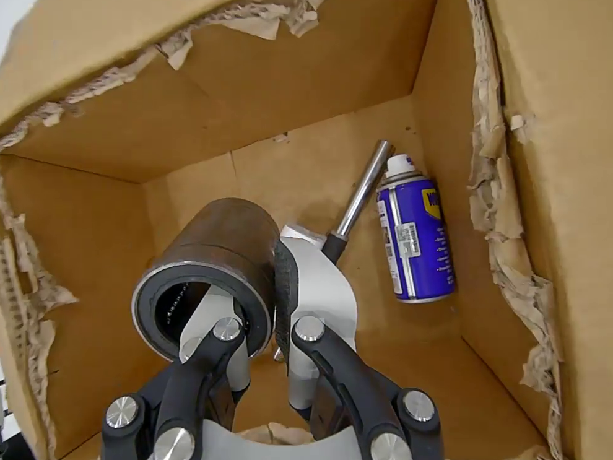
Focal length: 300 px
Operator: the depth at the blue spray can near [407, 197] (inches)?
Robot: 7.7 in.
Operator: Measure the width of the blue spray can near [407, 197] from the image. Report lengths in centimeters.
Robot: Looks like 4.1 cm.
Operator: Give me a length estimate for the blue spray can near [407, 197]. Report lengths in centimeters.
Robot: That's around 10.3 cm.
